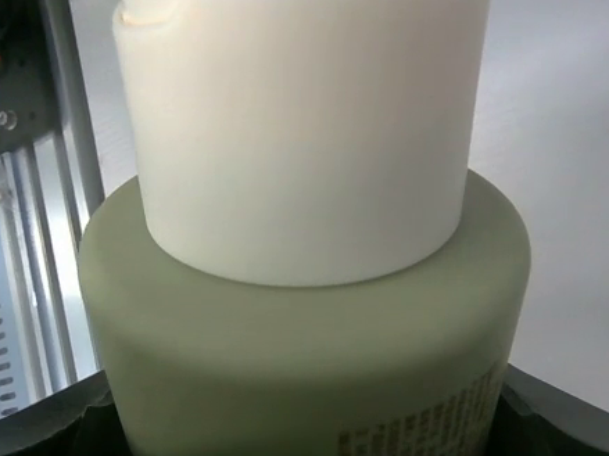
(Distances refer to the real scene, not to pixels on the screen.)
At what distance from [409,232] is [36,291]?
37.8 centimetres

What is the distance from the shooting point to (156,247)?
75 millimetres

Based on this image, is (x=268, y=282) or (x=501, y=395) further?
(x=501, y=395)

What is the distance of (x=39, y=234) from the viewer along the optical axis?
0.385m

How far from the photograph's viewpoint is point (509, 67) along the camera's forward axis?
0.827ft

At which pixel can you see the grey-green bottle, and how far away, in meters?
(312, 388), 0.059 meters

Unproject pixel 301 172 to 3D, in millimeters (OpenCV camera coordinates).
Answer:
(0, -6, 59)

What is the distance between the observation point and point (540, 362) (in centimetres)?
23.7

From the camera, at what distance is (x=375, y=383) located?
0.060m

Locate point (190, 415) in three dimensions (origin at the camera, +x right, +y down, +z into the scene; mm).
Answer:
(-14, 23, 65)

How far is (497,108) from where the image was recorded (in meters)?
0.253

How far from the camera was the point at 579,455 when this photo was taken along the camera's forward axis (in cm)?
6.5

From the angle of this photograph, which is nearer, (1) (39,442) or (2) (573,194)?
(1) (39,442)

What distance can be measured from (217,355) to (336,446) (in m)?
0.019

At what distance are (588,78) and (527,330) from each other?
0.114 meters

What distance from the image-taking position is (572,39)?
0.241 metres

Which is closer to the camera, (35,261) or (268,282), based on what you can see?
(268,282)

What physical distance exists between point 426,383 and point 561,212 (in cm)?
20.3
